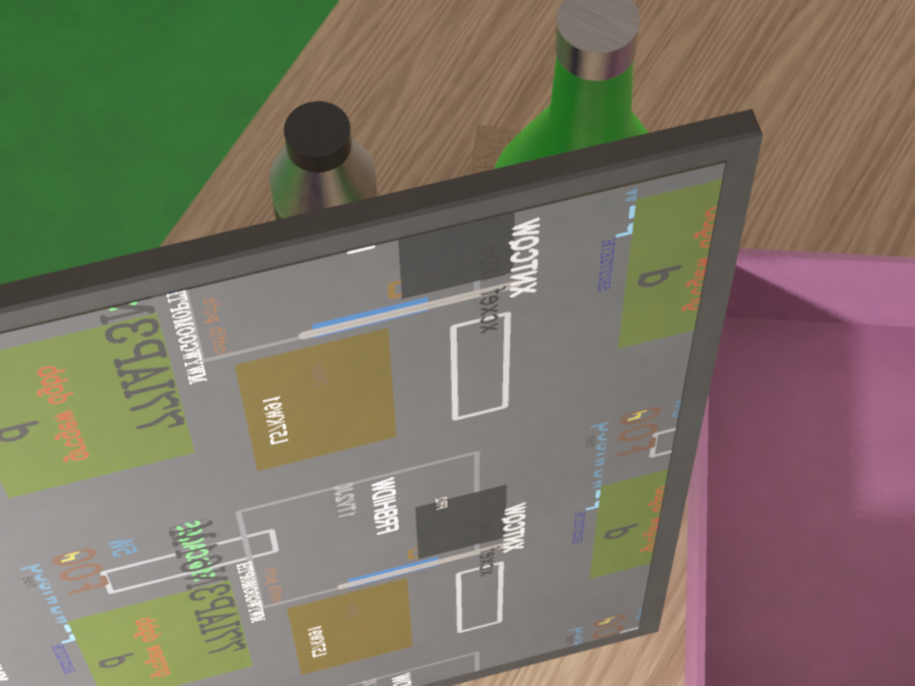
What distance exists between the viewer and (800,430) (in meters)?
1.03

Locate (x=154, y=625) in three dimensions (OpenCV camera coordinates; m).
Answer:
(-0.097, 0.090, 0.686)

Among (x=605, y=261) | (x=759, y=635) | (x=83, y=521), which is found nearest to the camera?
(x=605, y=261)

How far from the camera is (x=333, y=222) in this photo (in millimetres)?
511

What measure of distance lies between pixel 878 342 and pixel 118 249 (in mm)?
979

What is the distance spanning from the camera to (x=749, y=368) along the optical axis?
1.04 meters

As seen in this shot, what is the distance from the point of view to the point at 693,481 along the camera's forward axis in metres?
0.99

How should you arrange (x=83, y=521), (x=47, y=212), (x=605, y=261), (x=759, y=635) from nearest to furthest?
(x=605, y=261), (x=83, y=521), (x=759, y=635), (x=47, y=212)

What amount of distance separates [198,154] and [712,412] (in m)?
0.99

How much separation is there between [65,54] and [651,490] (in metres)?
1.39

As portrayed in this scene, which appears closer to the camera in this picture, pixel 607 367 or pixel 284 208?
pixel 607 367

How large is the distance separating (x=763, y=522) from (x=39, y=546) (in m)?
0.47

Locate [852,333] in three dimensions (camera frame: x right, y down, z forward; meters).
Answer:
(0.193, -0.004, 1.052)

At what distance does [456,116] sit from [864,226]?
21.7cm

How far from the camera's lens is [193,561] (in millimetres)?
651

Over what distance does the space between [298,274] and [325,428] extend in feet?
0.28

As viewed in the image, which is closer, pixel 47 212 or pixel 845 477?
pixel 845 477

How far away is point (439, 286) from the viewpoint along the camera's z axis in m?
0.55

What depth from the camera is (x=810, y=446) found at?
102.4 centimetres

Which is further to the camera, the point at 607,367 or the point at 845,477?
the point at 845,477

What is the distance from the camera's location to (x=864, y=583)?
99.1 centimetres

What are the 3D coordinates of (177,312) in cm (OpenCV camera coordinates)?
(-6.8, -0.7, 52.1)

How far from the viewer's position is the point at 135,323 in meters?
0.52
